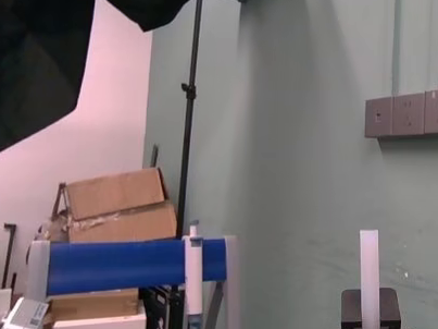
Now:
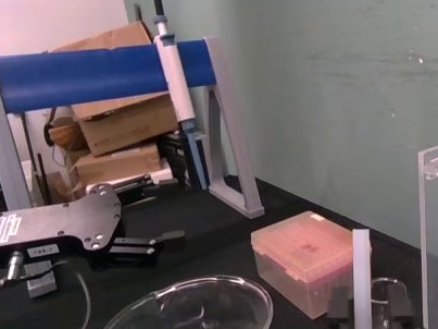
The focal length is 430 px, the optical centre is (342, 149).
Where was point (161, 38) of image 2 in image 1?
[190, 239]
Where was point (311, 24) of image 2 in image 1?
[313, 214]
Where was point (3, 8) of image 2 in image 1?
hidden
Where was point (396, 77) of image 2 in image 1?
[382, 283]
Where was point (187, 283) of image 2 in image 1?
out of view
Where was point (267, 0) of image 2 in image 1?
[278, 182]
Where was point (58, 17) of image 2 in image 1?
[80, 145]
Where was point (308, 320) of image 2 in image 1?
out of view
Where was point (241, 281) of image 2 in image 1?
out of view
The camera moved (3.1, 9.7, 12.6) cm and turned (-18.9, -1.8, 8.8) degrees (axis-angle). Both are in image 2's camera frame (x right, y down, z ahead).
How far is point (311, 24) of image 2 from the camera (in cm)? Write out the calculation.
Same point in image 1: (313, 214)
Lens distortion: small
Without the rotation = (313, 214) rotated by (18.9, 1.8, -8.8) degrees = (326, 74)
Parallax in y = 74 - 24 = 50 px
Pixels from centre = 74 - 149 = -75 px
Depth = (focal length * move down - pixels from centre * move ahead) / parallax = (430 * 9.7 - (-75) * 12.6) / 50 = (4171 - (-945)) / 50 = 5116 / 50 = 102.3 cm
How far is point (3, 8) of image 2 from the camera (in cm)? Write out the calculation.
Same point in image 1: hidden, so can't triangulate
Estimated depth ~ 201.3 cm
